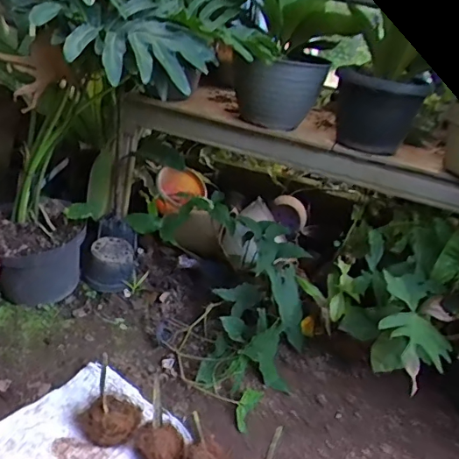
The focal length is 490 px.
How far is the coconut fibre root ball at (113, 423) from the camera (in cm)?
95.3
